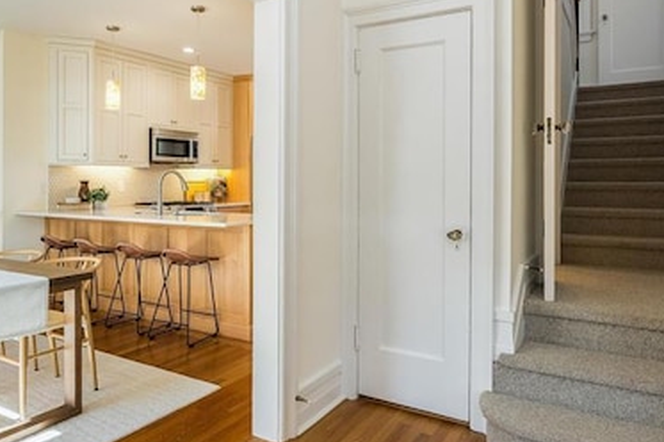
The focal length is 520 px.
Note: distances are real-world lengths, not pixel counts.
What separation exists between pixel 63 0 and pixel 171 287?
102 inches

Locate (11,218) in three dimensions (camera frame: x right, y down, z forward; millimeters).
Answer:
(-3241, -35, 5041)

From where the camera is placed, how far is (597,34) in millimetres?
5674

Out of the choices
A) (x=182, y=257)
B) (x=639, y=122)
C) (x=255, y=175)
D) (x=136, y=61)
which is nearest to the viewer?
(x=255, y=175)

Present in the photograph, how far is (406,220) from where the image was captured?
2.89m

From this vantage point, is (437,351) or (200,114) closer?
(437,351)

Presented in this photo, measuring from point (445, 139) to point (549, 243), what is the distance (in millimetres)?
719

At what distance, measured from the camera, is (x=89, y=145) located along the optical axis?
5387 mm

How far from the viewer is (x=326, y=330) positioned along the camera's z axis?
292 cm

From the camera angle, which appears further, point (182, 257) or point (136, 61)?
point (136, 61)

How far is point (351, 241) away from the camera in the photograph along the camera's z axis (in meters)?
3.02

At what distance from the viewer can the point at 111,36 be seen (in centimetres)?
518

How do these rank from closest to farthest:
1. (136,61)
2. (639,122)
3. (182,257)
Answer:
1. (182,257)
2. (639,122)
3. (136,61)

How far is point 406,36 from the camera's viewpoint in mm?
2795

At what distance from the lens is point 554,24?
8.32ft

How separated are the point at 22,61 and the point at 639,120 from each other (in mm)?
5961

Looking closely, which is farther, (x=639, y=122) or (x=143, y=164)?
(x=143, y=164)

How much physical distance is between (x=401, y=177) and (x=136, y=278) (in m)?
2.98

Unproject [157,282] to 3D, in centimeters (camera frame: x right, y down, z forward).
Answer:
(-159, 54, 463)

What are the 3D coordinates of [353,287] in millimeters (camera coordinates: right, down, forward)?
(116, 377, 3034)

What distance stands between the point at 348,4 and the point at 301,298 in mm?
1687

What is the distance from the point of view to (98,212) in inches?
207

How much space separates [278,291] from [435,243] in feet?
2.93
